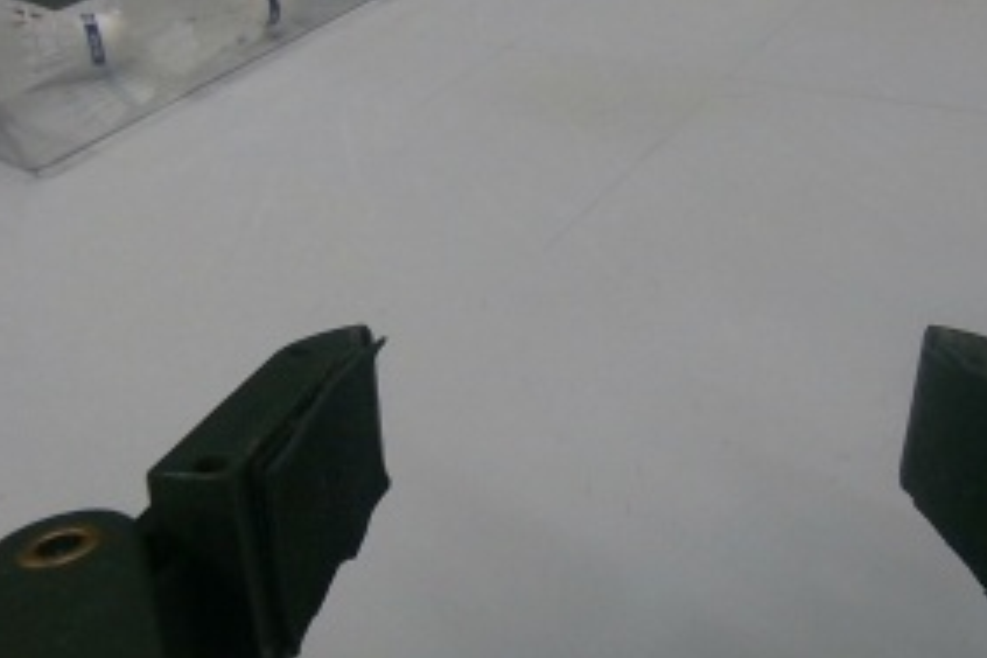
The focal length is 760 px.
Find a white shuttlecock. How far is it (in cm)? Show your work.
Location: (29, 47)
Edge pixels: (35, 5), (35, 85)
Size in pixels = 85 − 5 = 80 px
True size ≈ 3.4 cm
Depth = focal length × true size / size in pixels = 760 × 3.4 / 80 = 32.3 cm
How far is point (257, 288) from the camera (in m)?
0.25
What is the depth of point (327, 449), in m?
0.08
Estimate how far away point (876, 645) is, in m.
0.14
